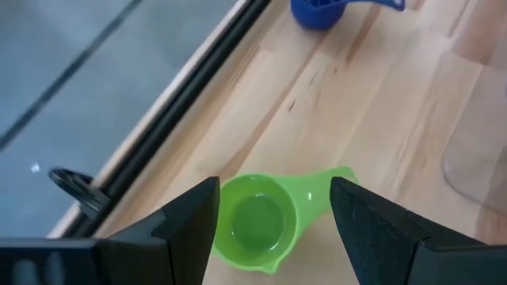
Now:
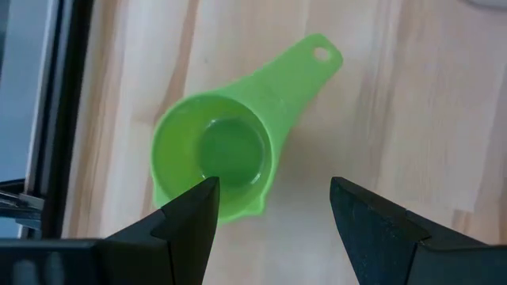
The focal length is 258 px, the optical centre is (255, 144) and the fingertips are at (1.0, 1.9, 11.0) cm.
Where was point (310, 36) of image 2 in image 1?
[341, 167]
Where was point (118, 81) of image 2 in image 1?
[199, 138]
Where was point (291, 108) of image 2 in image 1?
[315, 203]
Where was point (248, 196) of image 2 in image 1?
[265, 258]
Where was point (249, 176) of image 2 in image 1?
[269, 244]
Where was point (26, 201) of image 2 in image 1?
[94, 194]
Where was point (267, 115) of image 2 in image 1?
[298, 199]
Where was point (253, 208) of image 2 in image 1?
[268, 268]
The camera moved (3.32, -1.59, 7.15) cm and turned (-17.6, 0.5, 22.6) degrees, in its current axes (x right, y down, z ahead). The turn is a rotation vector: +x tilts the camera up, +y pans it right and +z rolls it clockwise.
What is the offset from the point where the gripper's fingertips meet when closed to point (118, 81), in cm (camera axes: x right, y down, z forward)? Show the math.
In image 1: (199, 138)
Lens distortion: small
Corrected for the turn = (199, 138) rotated by (17.6, -0.5, -22.6) degrees = (180, 82)
Shift in x = 180 − 118 = 62 px
Pixels from centre = 180 − 255 = -75 px
Depth = (focal length × move right − pixels from centre × move ahead) / shift = (258 × 3.32 − (-75) × 7.15) / 62 = (856.56 − (-536.25)) / 62 = 1392.81 / 62 = 22.5 cm
Right of the camera = (x − centre x) × depth / focal length = (118 − 255) × 22.5 / 258 = -11.9 cm
Down from the camera = (y − centre y) × depth / focal length = (81 − 144) × 22.5 / 258 = -5.5 cm
From the fingertips = (right, down, depth) − fingertips = (-11.9, -5.5, 22.5) − (1.0, 1.9, 11.0) = (-12.9, -7.4, 11.5) cm
Would the fingertips close on that exact spot? no
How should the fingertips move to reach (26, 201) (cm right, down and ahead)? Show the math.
In image 1: (94, 194)
Lens distortion: small
Corrected for the turn = (94, 194) rotated by (17.6, -0.5, -22.6) degrees = (114, 172)
Shift in x = 114 − 26 = 88 px
Pixels from centre = 114 − 255 = -141 px
Depth = (focal length × move right − pixels from centre × move ahead) / shift = (258 × 3.32 − (-141) × 7.15) / 88 = (856.56 − (-1008.15)) / 88 = 1864.71 / 88 = 21.2 cm
Right of the camera ≈ -19.1 cm
Down from the camera ≈ 4.7 cm
From the fingertips = (right, down, depth) − fingertips = (-19.1, 4.7, 21.2) − (1.0, 1.9, 11.0) = (-20.1, 2.8, 10.2) cm
Would the fingertips close on that exact spot? no
